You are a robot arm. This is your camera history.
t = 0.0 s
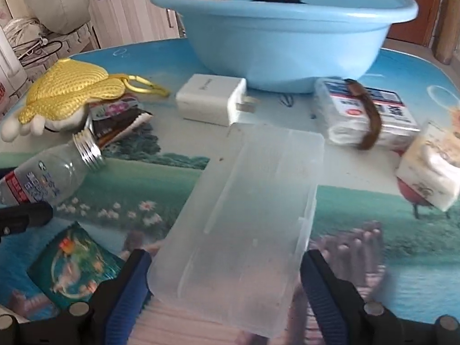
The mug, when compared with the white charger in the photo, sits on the right.
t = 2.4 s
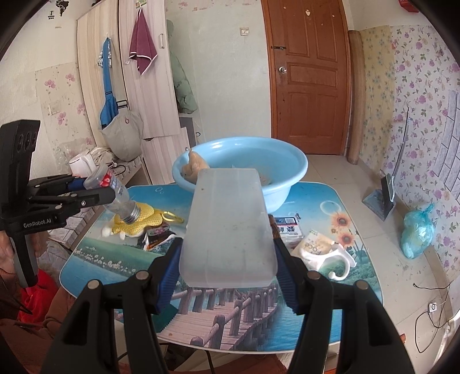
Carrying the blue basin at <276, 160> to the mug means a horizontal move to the left in the frame.
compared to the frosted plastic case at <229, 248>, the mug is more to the left in this shot.
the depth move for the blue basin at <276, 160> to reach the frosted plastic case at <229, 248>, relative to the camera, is closer
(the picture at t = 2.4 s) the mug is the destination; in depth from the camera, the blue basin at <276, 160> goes farther
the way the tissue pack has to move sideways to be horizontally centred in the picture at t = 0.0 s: left.
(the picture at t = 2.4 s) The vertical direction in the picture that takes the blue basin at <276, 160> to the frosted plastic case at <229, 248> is down.
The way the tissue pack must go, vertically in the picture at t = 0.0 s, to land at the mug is down.
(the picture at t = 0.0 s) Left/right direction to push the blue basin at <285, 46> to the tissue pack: right.
